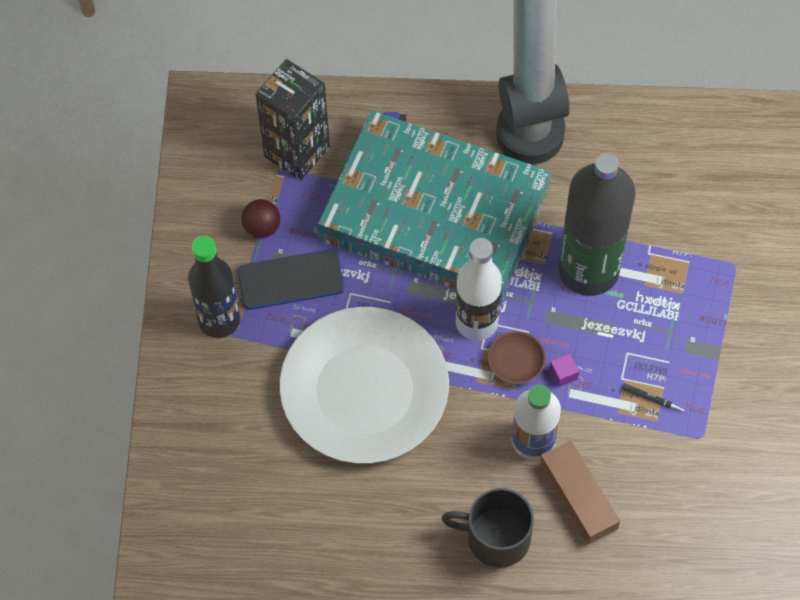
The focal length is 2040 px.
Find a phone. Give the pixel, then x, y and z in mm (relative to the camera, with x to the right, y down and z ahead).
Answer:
(290, 279), at (-156, -29, 2908)

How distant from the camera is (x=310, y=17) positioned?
4167mm

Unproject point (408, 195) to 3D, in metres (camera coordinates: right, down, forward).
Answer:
(0.012, -0.149, 2.910)

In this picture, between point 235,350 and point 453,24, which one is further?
point 453,24

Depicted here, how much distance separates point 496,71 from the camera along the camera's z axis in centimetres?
410.9

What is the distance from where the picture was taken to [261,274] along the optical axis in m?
2.91

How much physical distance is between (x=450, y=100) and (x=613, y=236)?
0.42 m

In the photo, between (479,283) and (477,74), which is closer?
(479,283)

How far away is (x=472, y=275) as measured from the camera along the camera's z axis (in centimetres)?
272.3

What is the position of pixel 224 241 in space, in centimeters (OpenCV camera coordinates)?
(-25.3, -8.4, 294.6)

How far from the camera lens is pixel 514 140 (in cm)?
297.1

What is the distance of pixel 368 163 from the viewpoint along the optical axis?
9.622 feet

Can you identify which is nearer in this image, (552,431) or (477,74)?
(552,431)

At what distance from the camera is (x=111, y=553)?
3688mm

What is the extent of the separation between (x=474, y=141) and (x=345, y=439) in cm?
50.8

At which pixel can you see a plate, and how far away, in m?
(364, 385), 2.843 m

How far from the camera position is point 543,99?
287.4 cm

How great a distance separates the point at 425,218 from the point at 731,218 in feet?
1.47

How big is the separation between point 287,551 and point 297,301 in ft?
1.21
